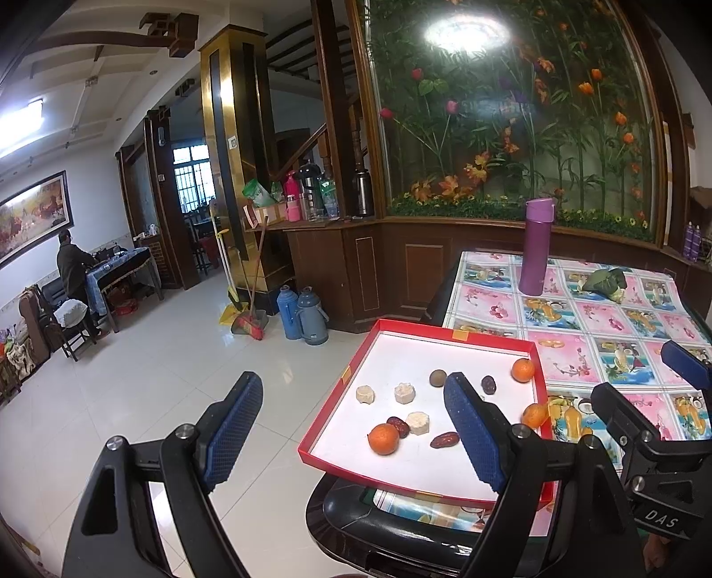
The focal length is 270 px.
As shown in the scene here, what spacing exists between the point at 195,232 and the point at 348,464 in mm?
4084

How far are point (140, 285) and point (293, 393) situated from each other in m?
3.39

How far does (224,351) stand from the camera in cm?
182.5

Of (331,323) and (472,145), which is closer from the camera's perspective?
(472,145)

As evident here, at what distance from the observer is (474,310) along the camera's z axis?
50.6 cm

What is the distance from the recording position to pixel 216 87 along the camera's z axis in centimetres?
148.0

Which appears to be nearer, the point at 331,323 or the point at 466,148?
the point at 466,148

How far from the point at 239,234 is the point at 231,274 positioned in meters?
0.39

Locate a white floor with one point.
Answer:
[356, 342]

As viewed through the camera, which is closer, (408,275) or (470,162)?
(470,162)

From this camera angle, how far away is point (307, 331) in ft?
5.78

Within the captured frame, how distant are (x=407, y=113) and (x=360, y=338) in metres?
1.43

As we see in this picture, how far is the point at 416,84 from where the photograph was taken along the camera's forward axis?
1.14 metres

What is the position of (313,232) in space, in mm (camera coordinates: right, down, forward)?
(-243, -412, 1616)

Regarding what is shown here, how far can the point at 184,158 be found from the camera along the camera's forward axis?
13.762ft

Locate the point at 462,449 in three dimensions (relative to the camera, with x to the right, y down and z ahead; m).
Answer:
(0.117, 0.160, 0.247)

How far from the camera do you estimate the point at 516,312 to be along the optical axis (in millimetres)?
486

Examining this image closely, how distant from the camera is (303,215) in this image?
1.77 m
